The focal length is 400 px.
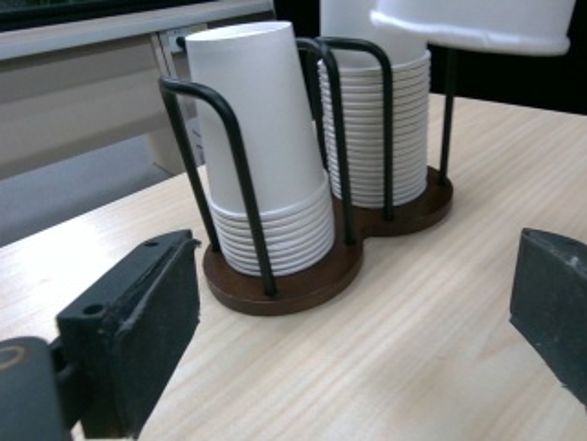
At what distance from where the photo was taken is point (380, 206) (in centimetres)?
28.2

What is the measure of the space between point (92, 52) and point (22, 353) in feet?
4.97

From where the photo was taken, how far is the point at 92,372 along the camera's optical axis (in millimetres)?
66

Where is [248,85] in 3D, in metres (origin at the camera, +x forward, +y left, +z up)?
(0.188, 0.021, 0.063)

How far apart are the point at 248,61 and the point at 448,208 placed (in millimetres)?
180

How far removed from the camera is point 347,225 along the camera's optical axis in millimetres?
248

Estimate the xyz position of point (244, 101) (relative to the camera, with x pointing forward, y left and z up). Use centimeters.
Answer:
(19.2, 2.3, 5.6)

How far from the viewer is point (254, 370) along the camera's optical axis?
199mm

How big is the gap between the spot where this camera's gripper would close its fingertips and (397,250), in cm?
15.7

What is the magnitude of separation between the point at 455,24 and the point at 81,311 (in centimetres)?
13.2

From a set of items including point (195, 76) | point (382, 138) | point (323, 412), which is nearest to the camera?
point (323, 412)

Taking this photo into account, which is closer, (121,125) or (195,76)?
(195,76)

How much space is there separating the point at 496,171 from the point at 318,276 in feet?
0.66

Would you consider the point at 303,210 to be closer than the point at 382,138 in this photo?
Yes

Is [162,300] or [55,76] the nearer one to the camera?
[162,300]

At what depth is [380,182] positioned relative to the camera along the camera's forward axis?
0.892 ft

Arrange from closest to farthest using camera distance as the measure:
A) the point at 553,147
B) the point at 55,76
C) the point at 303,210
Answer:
the point at 303,210 < the point at 553,147 < the point at 55,76

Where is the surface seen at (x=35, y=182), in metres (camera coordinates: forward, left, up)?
(2.027, 1.246, 0.183)

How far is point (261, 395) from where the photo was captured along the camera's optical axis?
7.35 inches

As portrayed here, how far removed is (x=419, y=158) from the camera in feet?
0.91

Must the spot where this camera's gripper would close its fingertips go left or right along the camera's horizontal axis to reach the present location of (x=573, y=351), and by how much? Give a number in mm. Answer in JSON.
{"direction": "right", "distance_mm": 35}

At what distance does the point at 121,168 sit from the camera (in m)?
2.11

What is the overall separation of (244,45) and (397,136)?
0.12 m

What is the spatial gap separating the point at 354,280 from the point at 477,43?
0.500 feet

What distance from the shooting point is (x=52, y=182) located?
2.04 meters

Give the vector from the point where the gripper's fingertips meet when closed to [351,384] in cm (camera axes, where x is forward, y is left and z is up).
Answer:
(7.1, -0.8, -6.9)

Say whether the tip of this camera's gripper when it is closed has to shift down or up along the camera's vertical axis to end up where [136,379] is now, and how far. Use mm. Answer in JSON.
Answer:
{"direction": "down", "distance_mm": 20}
